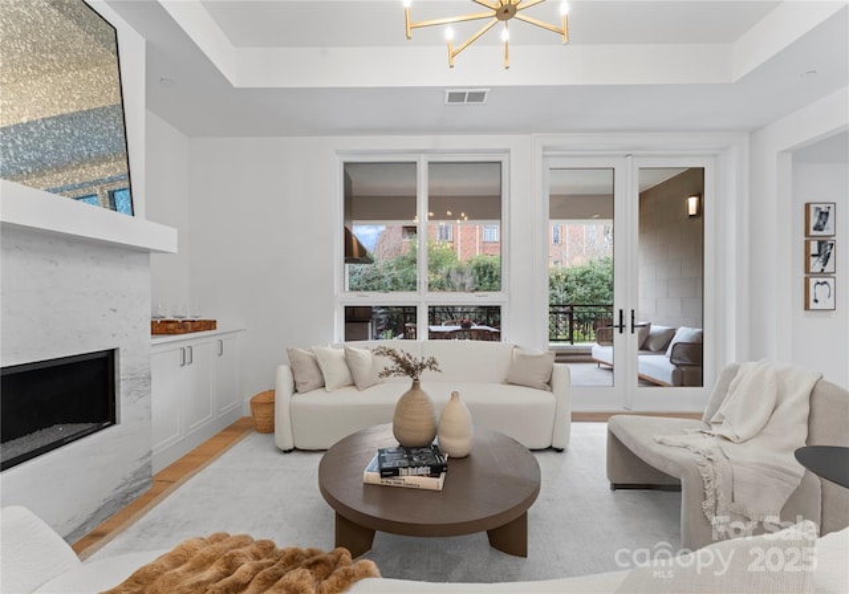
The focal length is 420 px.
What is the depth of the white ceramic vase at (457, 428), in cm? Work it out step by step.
Endpoints: (455, 390), (455, 458)
Real size ~ 34.2 cm
Apparent size = 458 - 390 = 68 px
Distance = focal length * real size / apparent size = 420 * 34.2 / 68 = 211.2 cm
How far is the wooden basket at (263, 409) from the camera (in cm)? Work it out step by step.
Endpoints: (264, 390), (264, 434)
Real size ~ 37.1 cm
Apparent size = 434 - 390 = 44 px
Distance = focal length * real size / apparent size = 420 * 37.1 / 44 = 354.1 cm
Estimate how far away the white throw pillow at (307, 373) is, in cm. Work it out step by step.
Endpoints: (295, 347), (306, 392)
Real size ~ 37.3 cm
Apparent size = sqrt((306 - 295)**2 + (392 - 347)**2) = 46 px
Distance = focal length * real size / apparent size = 420 * 37.3 / 46 = 340.6 cm
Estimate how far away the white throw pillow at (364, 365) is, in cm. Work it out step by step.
Endpoints: (348, 346), (363, 390)
Real size ~ 38.5 cm
Apparent size = sqrt((363 - 348)**2 + (390 - 346)**2) = 46 px
Distance = focal length * real size / apparent size = 420 * 38.5 / 46 = 351.5 cm
